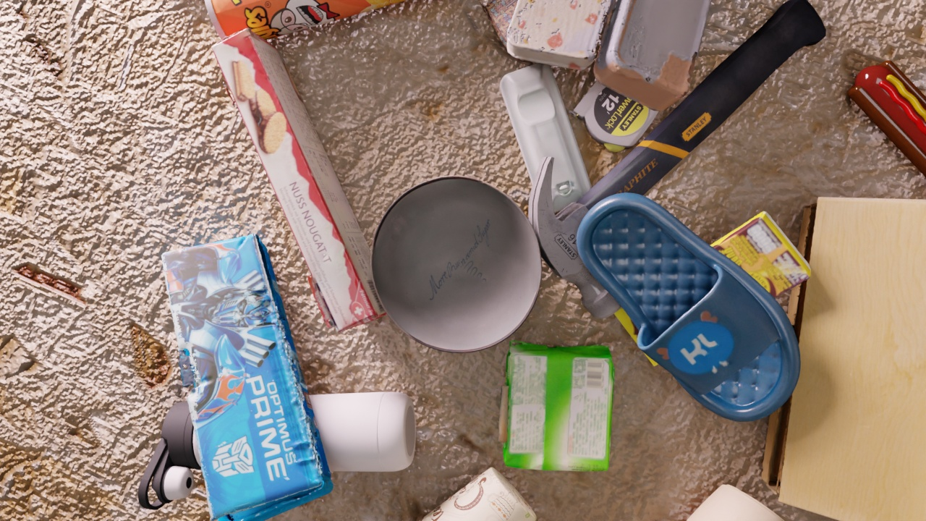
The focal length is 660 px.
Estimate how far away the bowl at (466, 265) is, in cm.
58.8
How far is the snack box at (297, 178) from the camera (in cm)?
59.4
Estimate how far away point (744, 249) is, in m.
0.54
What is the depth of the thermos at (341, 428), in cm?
59.0
